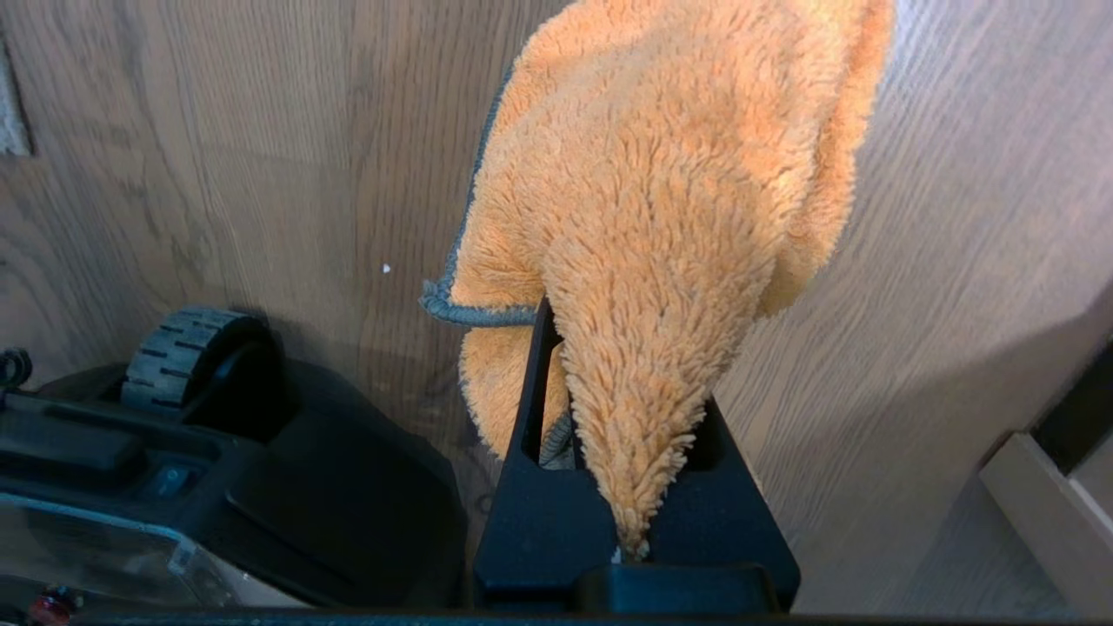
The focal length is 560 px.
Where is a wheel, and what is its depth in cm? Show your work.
Location: (198, 336)
Opposite edges: (162, 322), (208, 383)
Apparent span = √((208 - 162)² + (383 - 322)²) = 76 px
Physical span ≈ 6.5 cm
Distance = focal length × physical span / apparent span = 560 × 6.5 / 76 = 47.9 cm
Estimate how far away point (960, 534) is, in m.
0.587
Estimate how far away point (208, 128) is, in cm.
45.0
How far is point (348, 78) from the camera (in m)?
0.418
